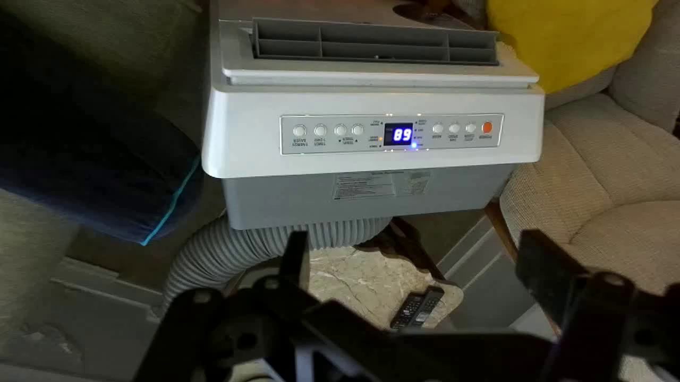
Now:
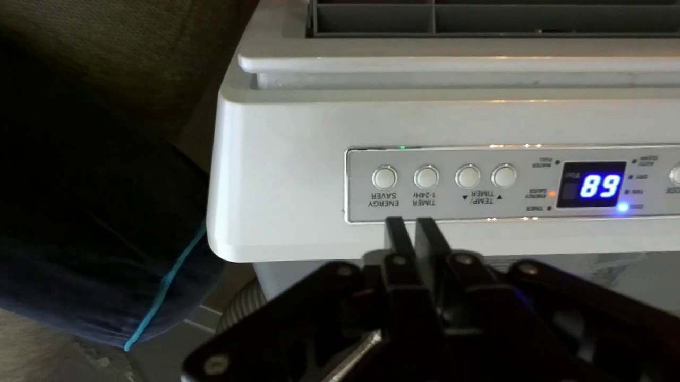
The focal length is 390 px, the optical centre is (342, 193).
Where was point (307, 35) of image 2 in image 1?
[254, 56]
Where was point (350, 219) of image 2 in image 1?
[283, 153]
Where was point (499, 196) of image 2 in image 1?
[356, 140]
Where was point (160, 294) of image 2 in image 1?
[173, 202]
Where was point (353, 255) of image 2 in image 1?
[285, 172]
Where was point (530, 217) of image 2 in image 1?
[371, 151]
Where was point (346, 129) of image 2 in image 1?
[279, 105]
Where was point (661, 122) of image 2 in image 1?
[426, 104]
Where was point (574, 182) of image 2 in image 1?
[390, 132]
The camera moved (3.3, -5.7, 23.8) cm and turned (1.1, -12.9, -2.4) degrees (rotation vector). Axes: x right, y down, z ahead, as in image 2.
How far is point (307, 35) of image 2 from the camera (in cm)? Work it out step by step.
Match in image 1: (254, 56)
Lens distortion: small
With the camera's turn undone = (254, 56) rotated by (-1.1, 12.9, 2.4) degrees = (349, 66)
Shift in x = 349 - 307 = 42 px
Pixels from centre = 349 - 342 = 7 px
Depth = (focal length * move right - pixels from centre * move ahead) / shift = (390 * 3.3 - 7 * 23.8) / 42 = (1287 - 166.6) / 42 = 1120.4 / 42 = 26.7 cm
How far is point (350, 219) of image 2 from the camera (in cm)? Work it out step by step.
Match in image 1: (283, 153)
Lens distortion: small
With the camera's turn undone = (283, 153) rotated by (-1.1, 12.9, 2.4) degrees = (373, 160)
Shift in y = 160 - 219 = -59 px
Pixels from centre = 160 - 193 = -33 px
Depth = (focal length * move down - pixels from centre * move ahead) / shift = (390 * (-5.7) - (-33) * 23.8) / (-59) = (-2223 - (-785.4)) / (-59) = -1437.6 / (-59) = 24.4 cm
